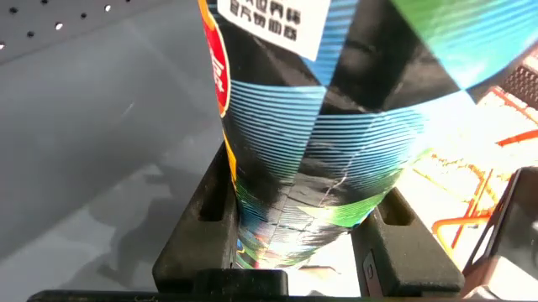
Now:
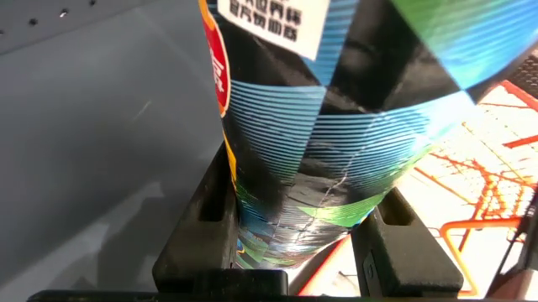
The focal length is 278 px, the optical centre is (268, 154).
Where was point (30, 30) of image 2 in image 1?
[28, 42]
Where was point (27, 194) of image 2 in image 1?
[24, 184]
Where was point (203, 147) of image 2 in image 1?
[180, 143]
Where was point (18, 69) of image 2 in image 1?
[17, 75]
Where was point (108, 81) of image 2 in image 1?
[97, 86]
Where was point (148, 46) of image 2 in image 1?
[134, 54]
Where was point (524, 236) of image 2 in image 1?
[492, 227]
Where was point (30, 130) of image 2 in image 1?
[27, 129]
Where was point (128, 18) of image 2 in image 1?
[116, 29]
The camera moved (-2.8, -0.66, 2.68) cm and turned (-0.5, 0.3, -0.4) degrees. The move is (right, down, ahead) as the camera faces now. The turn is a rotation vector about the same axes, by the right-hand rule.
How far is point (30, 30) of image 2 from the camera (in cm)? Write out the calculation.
Match in image 1: (28, 42)
Lens distortion: small
With the camera's turn undone = (28, 42) rotated by (0.5, -0.3, 0.4) degrees = (25, 37)
Parallax in y = 37 - 30 = 7 px, too small to triangulate
Depth by eye ~ 22.1 cm
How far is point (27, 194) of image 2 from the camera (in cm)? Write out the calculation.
Match in image 1: (24, 184)
Lens distortion: small
With the camera's turn undone = (24, 184) rotated by (0.5, -0.3, 0.4) degrees = (21, 180)
Parallax in y = 180 - 194 = -14 px
Pixels from centre = 180 - 154 = 26 px
Depth = (focal length * move down - pixels from centre * move ahead) / parallax = (278 * (-0.66) - 26 * 2.68) / (-14) = (-183.48 - 69.68) / (-14) = -253.16 / (-14) = 18.1 cm
